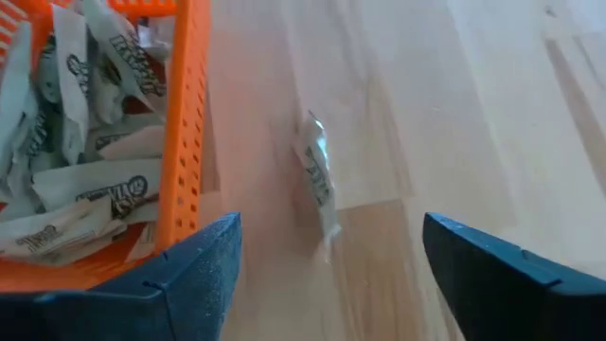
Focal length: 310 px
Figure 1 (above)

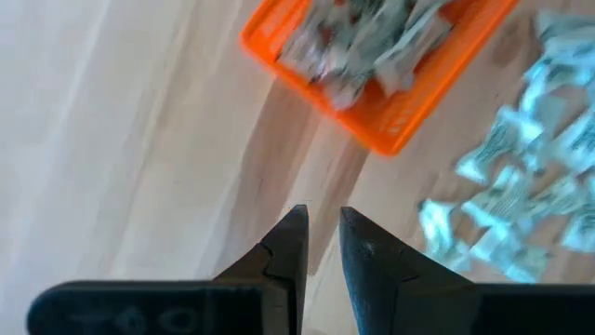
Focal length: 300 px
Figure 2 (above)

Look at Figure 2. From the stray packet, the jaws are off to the left as seen in the photo.
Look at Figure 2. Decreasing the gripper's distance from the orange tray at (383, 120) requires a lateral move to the right.
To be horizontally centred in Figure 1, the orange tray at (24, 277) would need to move right.
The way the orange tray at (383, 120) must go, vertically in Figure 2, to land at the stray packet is down.
